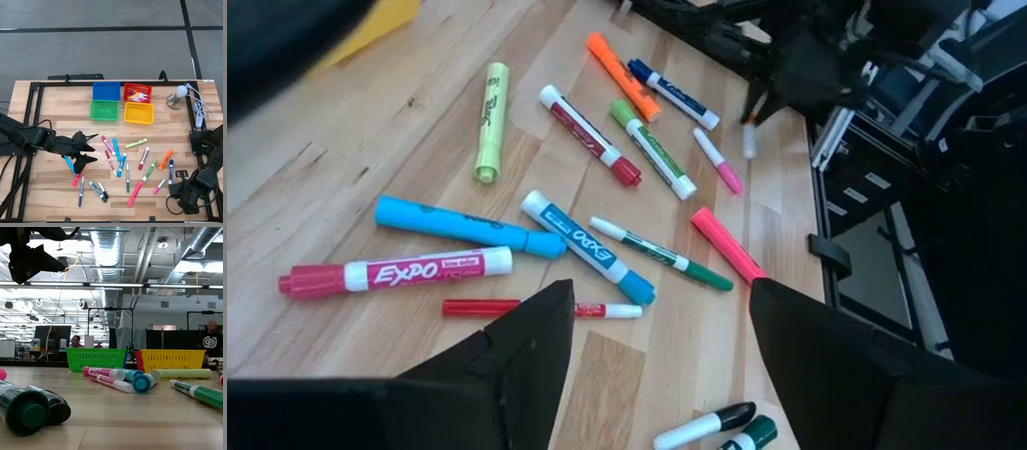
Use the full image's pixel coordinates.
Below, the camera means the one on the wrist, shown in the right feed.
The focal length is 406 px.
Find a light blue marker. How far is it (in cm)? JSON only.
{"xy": [466, 228], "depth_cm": 26.5}
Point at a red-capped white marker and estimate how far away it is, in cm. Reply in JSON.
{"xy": [396, 274], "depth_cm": 23.2}
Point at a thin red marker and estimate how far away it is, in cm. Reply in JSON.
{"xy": [487, 308], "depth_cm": 25.3}
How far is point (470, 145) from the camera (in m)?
0.317
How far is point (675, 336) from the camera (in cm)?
31.1
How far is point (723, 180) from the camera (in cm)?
43.8
